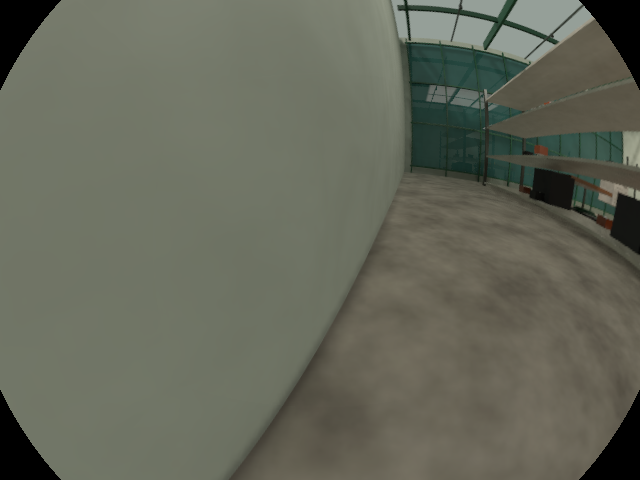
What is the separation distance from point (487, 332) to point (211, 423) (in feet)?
1.61

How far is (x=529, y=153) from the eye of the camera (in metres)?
2.20

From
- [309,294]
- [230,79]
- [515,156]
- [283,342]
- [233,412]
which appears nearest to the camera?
[230,79]

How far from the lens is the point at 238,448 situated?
143 millimetres

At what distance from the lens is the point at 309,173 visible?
229mm

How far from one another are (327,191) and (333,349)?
26.5cm

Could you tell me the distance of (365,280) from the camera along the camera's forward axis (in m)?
0.55

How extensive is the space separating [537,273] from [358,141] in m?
0.79

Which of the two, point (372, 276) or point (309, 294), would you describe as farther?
point (372, 276)

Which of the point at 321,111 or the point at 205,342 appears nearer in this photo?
the point at 205,342

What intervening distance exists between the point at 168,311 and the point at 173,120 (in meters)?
0.10

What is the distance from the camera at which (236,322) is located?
0.15m

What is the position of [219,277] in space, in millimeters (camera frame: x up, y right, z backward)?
(-25, -67, -129)

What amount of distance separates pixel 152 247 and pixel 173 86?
8.4 cm

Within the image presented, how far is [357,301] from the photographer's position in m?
0.47

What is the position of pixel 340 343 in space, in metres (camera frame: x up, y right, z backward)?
(-0.187, 0.037, -0.353)

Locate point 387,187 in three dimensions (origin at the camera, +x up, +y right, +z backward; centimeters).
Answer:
(28.2, 36.2, -108.0)

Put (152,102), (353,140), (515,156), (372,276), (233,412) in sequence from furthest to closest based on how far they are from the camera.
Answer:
1. (515,156)
2. (372,276)
3. (353,140)
4. (233,412)
5. (152,102)

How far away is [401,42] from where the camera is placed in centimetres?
384.3

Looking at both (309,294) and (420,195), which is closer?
(309,294)

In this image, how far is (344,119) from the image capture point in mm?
314

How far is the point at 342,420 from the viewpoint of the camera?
21.4cm

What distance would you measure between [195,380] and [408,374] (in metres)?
0.31
